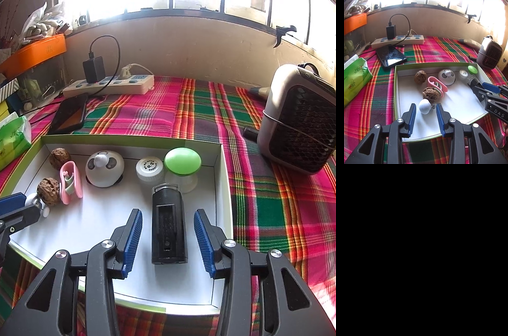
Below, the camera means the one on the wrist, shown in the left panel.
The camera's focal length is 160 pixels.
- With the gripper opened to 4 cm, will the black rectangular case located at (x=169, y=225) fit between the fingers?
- Yes
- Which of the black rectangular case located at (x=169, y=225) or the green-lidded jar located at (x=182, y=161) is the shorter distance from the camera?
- The black rectangular case
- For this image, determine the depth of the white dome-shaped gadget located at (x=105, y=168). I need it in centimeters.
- 15.2 cm
